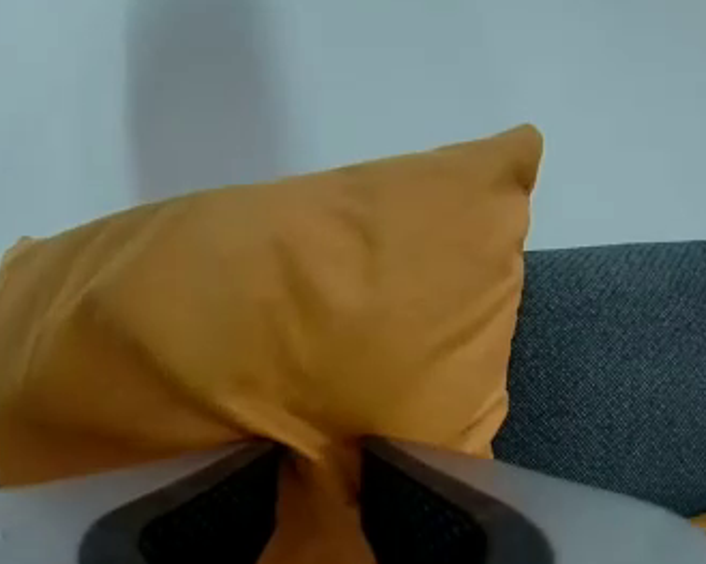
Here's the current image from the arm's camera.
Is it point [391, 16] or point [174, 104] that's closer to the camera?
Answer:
point [391, 16]
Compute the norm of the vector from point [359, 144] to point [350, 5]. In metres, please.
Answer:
roughly 0.120 m
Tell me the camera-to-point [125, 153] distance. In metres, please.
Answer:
roughly 0.321 m
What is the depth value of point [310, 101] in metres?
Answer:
roughly 0.250 m
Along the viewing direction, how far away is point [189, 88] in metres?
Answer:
roughly 0.277 m
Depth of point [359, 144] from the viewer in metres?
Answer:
roughly 0.249 m
